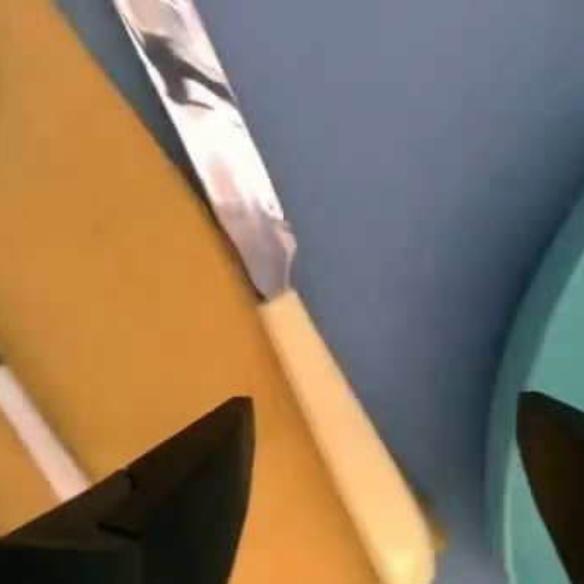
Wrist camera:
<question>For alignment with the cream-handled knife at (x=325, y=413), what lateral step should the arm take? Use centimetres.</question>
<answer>Left by 1.1 centimeters.</answer>
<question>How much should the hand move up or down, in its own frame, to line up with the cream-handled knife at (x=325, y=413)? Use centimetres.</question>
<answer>Down by 1.6 centimeters.</answer>
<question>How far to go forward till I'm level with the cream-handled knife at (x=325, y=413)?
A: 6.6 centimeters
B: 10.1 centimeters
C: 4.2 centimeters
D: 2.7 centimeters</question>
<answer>D</answer>
